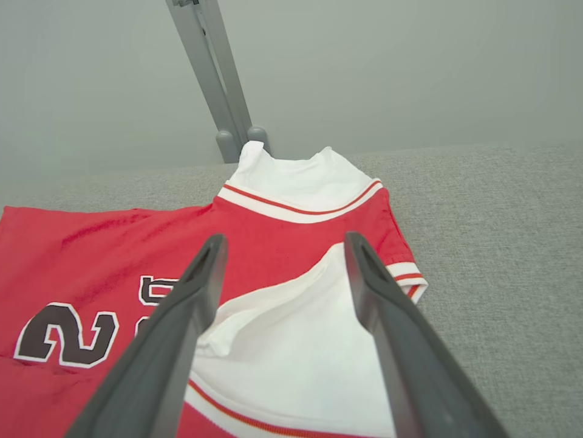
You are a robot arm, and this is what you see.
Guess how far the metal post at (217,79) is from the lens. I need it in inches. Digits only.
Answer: 21.0
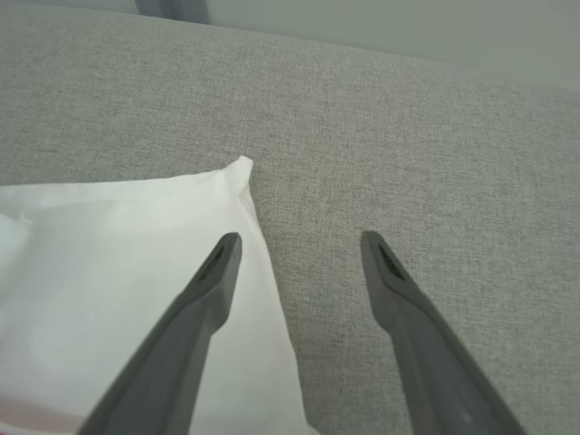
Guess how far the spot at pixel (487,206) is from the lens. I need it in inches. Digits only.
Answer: 6.3
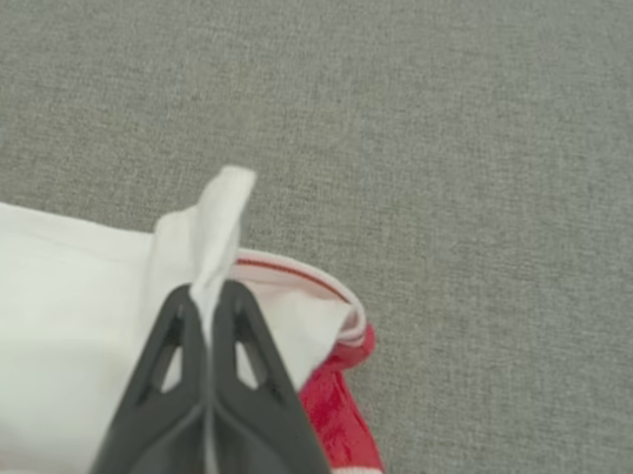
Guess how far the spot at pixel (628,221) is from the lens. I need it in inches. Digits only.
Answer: 9.6
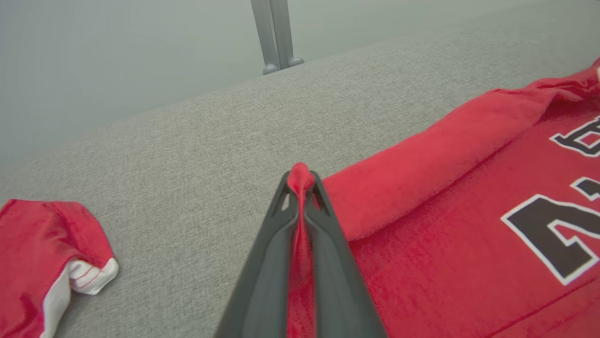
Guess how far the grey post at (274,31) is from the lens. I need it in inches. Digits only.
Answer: 21.9
